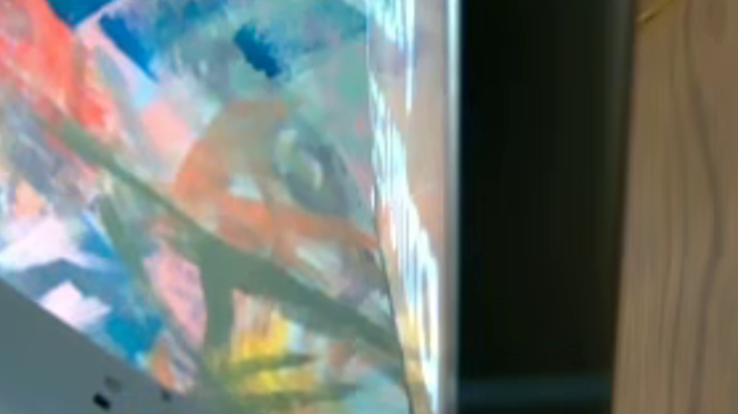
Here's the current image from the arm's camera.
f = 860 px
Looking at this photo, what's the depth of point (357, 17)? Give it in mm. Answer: Looking through the camera, point (357, 17) is about 890 mm away.
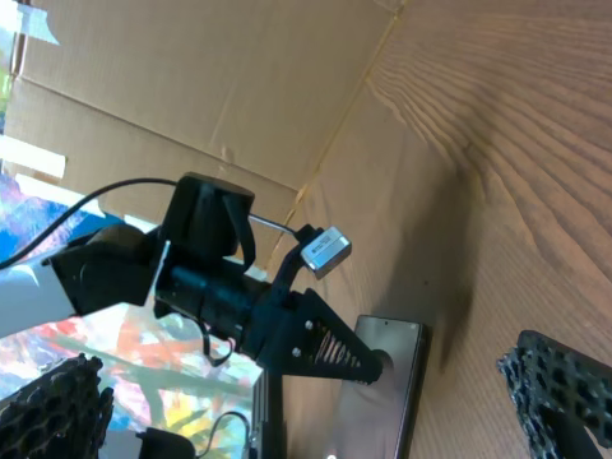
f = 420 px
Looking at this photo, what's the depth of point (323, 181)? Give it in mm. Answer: Looking through the camera, point (323, 181) is about 782 mm away.
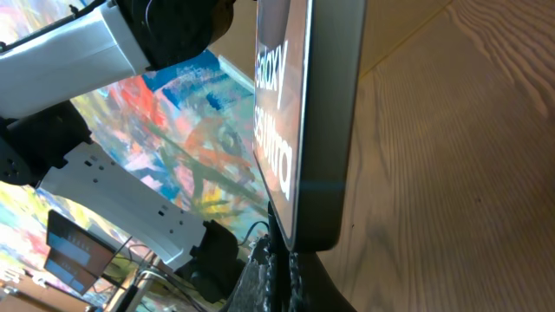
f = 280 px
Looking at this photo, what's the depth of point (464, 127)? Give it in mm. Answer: Looking through the camera, point (464, 127) is about 356 mm away.
